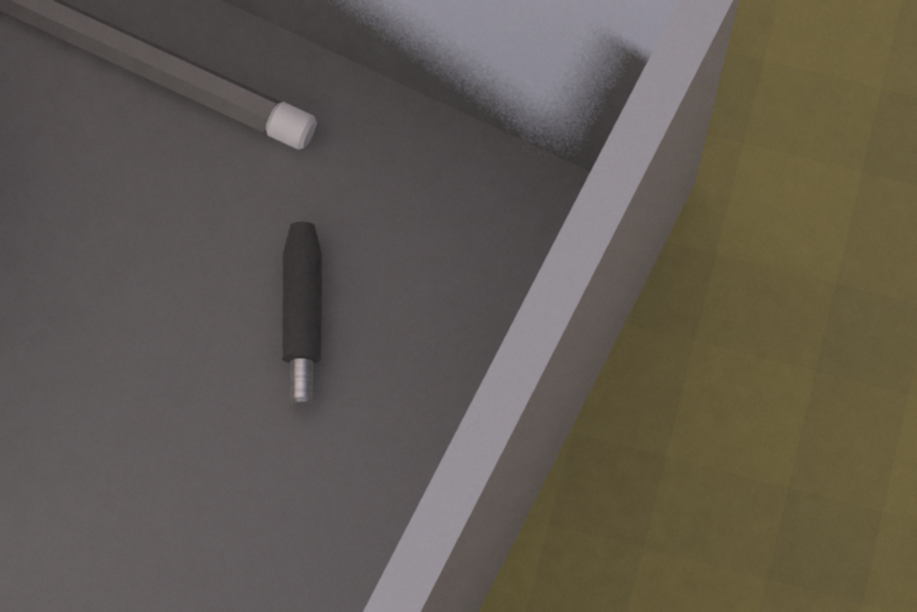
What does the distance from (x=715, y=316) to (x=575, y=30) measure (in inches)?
3.82

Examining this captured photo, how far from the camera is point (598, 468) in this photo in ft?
2.260

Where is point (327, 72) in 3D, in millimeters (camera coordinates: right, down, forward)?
(-32, -57, 716)

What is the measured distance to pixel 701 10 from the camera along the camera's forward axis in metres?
0.595

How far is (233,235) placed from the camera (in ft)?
2.307

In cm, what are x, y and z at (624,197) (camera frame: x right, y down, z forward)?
(3.3, -2.2, 58.2)

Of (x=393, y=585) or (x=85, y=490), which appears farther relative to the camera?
(x=85, y=490)

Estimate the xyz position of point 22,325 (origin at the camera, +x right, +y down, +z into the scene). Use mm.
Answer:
(-104, 5, 696)

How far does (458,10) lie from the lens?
0.657 m

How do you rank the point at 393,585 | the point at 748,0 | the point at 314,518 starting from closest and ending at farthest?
the point at 393,585
the point at 314,518
the point at 748,0

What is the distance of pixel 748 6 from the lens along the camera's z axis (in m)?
0.726

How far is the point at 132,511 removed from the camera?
682mm

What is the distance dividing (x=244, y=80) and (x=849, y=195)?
15.0cm

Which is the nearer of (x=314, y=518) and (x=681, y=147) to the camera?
(x=681, y=147)

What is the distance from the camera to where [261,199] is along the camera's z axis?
706mm

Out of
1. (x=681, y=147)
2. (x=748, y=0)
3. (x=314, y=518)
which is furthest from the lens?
(x=748, y=0)

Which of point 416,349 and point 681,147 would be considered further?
point 416,349

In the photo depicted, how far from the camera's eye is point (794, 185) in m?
0.711

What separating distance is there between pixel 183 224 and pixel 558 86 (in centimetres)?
10.0

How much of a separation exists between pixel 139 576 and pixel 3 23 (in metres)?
0.144

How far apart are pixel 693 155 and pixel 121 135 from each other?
141mm

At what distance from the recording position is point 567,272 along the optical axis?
1.894 feet

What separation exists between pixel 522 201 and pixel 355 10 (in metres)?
0.063
